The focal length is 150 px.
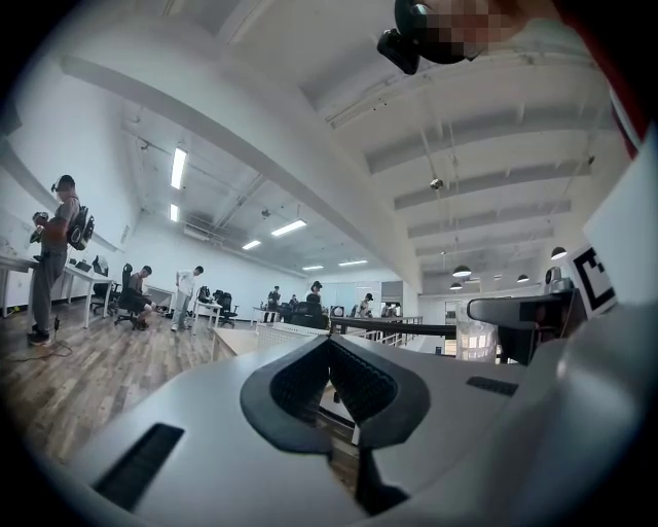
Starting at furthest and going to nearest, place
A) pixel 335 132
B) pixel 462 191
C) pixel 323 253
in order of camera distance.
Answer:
pixel 323 253, pixel 462 191, pixel 335 132

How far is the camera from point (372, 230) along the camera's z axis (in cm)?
246.0

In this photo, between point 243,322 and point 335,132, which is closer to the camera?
point 335,132

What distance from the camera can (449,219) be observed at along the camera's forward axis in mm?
3888

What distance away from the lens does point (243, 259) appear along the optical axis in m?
6.026

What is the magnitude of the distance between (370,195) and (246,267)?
18.537 ft

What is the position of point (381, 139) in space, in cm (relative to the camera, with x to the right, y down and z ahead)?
(87.8, -198.7, 210.6)

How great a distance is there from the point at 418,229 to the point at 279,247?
5.796 metres

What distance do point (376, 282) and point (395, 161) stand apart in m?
4.333

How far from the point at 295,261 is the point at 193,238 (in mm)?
4478

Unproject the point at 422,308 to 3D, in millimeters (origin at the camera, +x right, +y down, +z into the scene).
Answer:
(4148, 2132, 6141)

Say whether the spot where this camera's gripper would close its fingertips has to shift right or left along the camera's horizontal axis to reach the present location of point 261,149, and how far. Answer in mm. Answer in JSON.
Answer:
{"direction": "left", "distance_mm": 524}

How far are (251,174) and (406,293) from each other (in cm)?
605.0

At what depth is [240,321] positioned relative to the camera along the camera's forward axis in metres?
5.608

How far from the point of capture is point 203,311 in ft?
15.345

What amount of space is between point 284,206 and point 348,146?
8.244 feet

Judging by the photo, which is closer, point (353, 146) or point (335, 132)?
point (335, 132)

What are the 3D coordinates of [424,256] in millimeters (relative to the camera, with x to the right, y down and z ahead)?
(4050, -148, 5992)

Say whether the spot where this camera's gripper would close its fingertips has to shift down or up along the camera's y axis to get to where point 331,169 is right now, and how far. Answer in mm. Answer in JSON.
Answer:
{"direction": "up", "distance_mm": 1146}

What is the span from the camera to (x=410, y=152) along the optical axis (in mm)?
2180

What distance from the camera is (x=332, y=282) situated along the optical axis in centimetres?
650.8

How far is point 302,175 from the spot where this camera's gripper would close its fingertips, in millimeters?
1502

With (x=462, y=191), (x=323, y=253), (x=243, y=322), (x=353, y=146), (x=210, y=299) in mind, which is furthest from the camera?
(x=323, y=253)

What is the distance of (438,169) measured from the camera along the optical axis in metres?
2.473

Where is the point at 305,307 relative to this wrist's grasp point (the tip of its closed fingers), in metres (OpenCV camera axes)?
(-0.303, 0.561, 1.862)

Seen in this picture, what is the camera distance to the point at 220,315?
4595 millimetres
